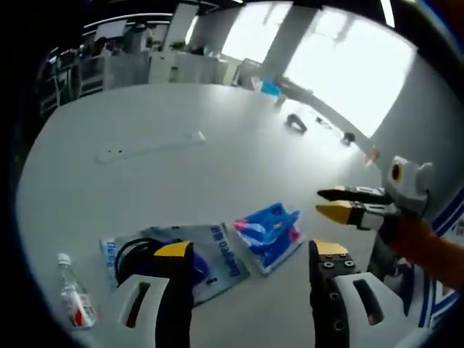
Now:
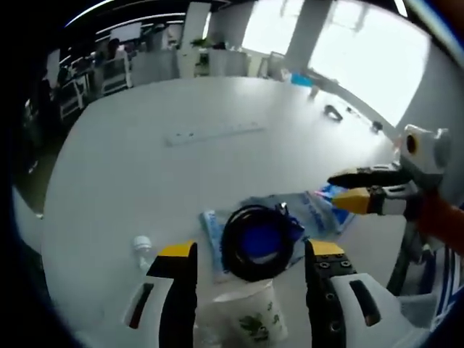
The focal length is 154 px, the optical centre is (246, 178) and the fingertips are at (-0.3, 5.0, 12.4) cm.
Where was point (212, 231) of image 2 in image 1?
[108, 259]
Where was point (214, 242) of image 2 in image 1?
[111, 270]
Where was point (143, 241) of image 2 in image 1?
[64, 258]
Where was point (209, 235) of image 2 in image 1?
[106, 264]
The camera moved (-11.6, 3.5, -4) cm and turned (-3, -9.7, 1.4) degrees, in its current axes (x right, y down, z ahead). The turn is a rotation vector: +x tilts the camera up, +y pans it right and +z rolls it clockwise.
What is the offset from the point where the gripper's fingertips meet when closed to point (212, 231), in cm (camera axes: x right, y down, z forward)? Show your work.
In image 1: (108, 259)
Lens distortion: too large to triangulate
Depth by eye ≈ 20.0 cm
Right of the camera ≈ -4.8 cm
Down from the camera ≈ 7.3 cm
Offset = (right, down, depth) − fingertips = (-4.8, 7.3, 20.0) − (-0.3, 5.0, 12.4) = (-4.5, 2.3, 7.6) cm
If I closed now, would that point be between the fingertips? no
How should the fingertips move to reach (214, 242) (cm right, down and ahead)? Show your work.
In image 1: (111, 270)
Lens distortion: too large to triangulate
Depth by eye ≈ 19.4 cm
Right of the camera ≈ -4.3 cm
Down from the camera ≈ 8.7 cm
Offset = (right, down, depth) − fingertips = (-4.3, 8.7, 19.4) − (-0.3, 5.0, 12.4) = (-4.0, 3.7, 7.0) cm
If I closed now, would that point be between the fingertips? no
